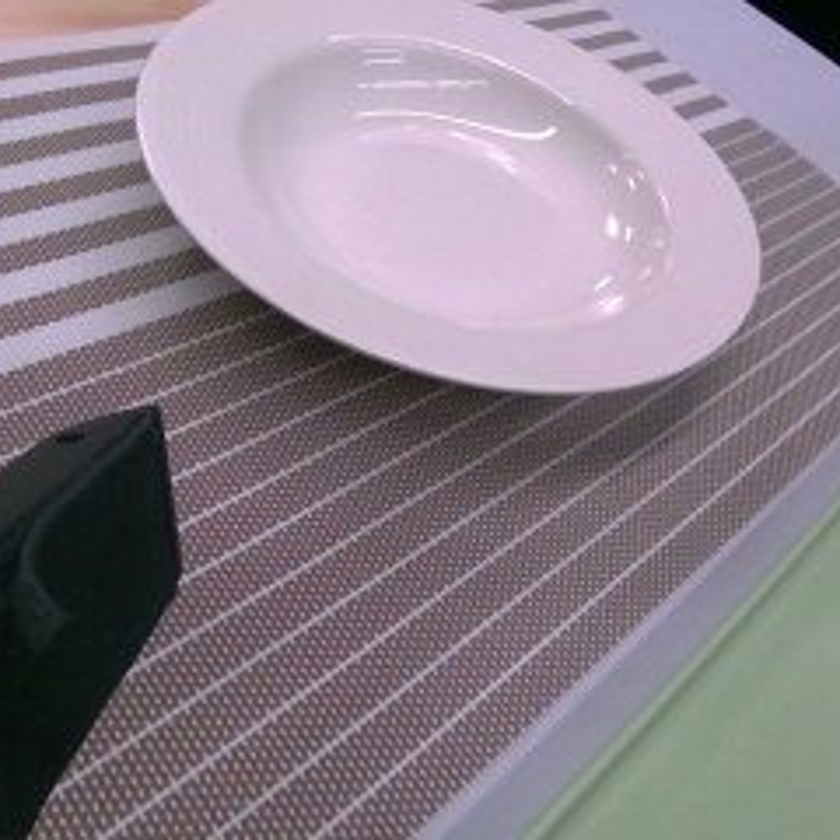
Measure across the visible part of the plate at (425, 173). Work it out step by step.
Real size ≈ 20.4 cm
Edge pixels: (141, 74), (751, 303)
Size in pixels = √((751 − 141)² + (303 − 74)²) = 652 px
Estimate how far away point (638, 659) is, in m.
0.199
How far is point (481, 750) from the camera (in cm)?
17.4
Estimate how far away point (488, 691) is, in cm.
18.3
